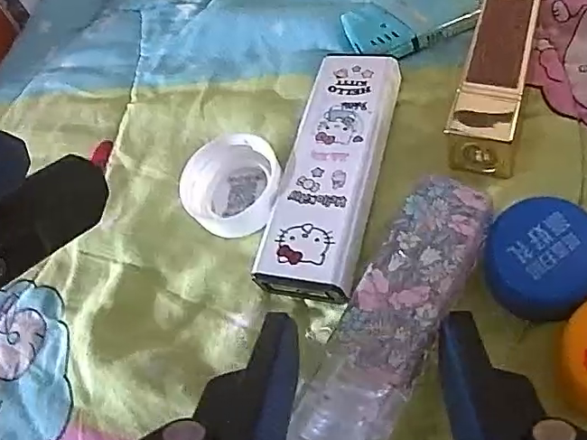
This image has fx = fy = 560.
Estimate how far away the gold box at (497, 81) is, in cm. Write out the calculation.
Physical size ≈ 1.8 cm
Edge pixels: (462, 76), (524, 86)
Size in the image = sqrt((524 - 462)^2 + (86 - 76)^2) = 63 px
Depth = focal length * physical size / size in the image = 560 * 1.8 / 63 = 16.0 cm
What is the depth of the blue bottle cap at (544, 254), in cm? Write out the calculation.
Physical size ≈ 3.0 cm
Edge pixels: (544, 197), (544, 321)
Size in the image = 321 - 197 = 124 px
Depth = focal length * physical size / size in the image = 560 * 3.0 / 124 = 13.5 cm
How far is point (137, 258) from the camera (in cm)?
16.3
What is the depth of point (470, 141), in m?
0.15
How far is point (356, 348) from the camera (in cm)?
11.9
